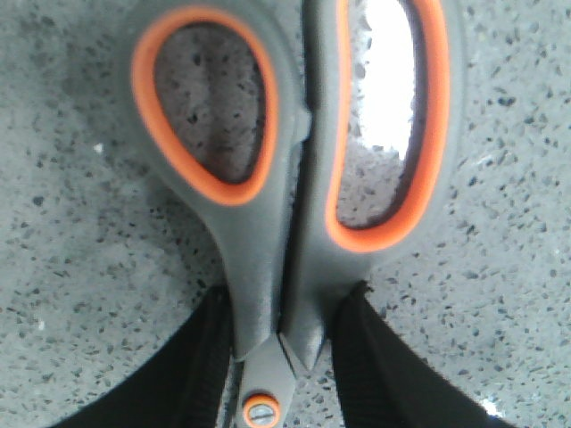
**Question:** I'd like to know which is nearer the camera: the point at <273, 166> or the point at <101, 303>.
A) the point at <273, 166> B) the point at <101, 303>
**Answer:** A

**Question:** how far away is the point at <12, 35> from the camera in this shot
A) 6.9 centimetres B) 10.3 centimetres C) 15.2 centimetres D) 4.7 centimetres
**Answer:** B

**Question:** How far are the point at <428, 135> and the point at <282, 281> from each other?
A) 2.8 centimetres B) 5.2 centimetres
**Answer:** B

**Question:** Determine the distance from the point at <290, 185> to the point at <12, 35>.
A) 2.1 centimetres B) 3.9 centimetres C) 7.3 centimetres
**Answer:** C

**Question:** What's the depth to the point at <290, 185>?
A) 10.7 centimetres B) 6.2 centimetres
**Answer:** A

